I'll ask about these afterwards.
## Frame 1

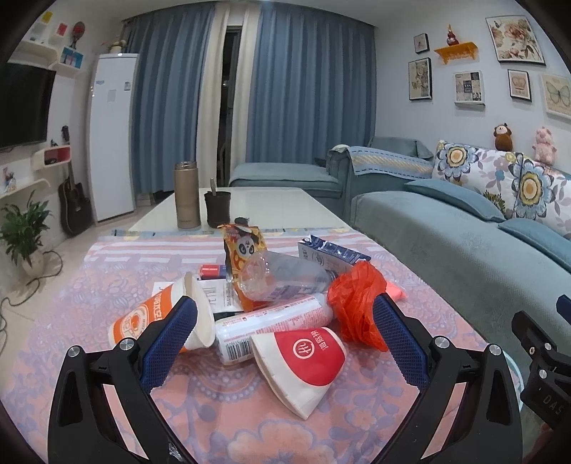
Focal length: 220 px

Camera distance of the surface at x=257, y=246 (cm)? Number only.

32.5

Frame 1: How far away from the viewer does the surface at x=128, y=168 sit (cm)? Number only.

206.1

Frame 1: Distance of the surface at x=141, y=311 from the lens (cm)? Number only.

18.0

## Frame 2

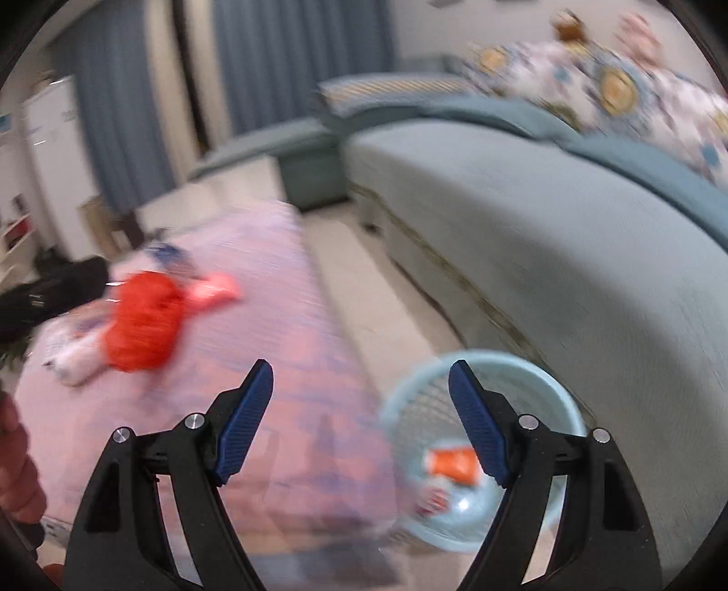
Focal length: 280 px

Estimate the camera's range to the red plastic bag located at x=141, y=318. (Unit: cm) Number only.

20.5

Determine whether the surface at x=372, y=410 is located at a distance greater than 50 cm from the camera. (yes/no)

No.

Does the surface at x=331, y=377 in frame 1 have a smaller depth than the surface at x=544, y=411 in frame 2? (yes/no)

Yes.

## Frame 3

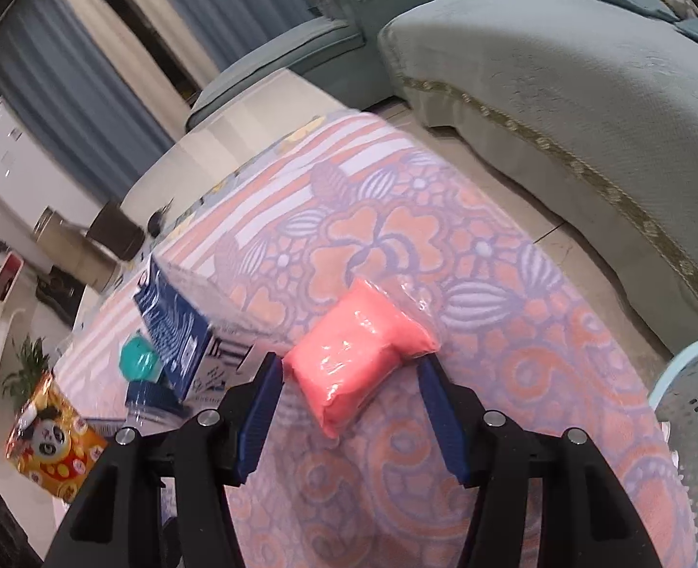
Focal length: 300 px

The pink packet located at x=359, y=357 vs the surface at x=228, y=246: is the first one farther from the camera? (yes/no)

No.

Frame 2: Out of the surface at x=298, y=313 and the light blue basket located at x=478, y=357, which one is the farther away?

light blue basket located at x=478, y=357

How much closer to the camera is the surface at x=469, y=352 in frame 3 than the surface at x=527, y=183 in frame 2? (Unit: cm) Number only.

29.4

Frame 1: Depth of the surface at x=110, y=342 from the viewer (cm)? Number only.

16.0

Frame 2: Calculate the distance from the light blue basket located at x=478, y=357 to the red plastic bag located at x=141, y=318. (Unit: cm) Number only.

41.1

